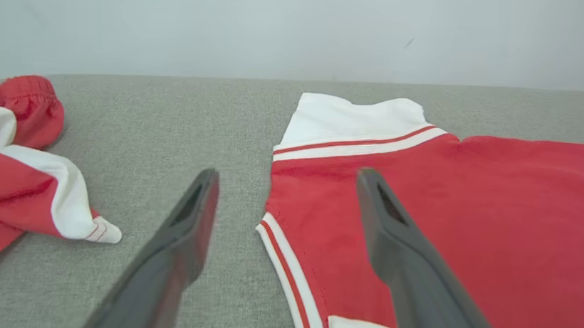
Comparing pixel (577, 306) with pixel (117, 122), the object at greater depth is pixel (117, 122).
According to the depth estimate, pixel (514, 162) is 11.6 inches from the camera.
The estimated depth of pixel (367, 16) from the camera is 20.7 inches.
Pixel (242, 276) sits 7.9 inches from the camera.
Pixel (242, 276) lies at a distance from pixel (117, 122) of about 7.6 inches.
